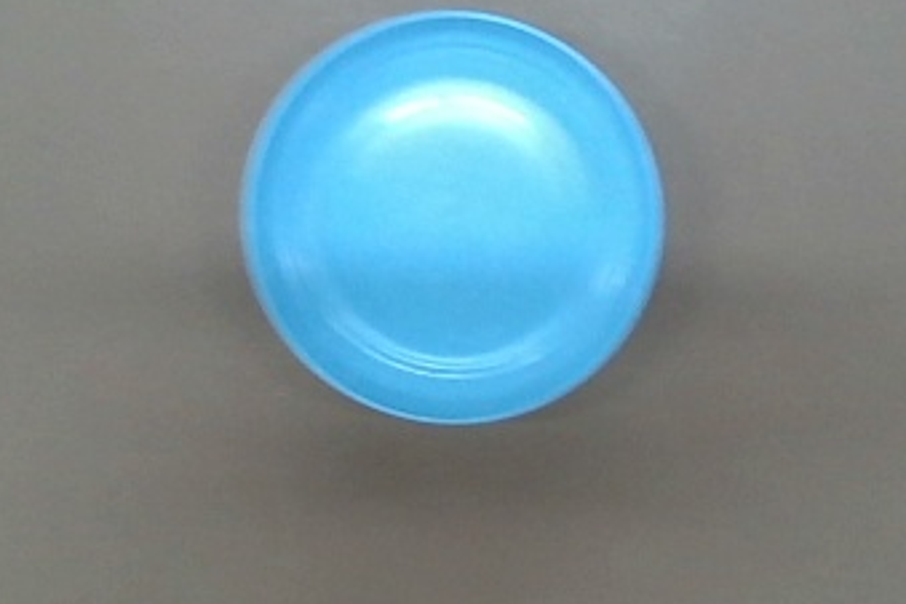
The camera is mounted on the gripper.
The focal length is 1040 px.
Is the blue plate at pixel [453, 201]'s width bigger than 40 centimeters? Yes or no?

No.

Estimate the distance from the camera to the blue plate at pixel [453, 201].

51.1 centimeters.

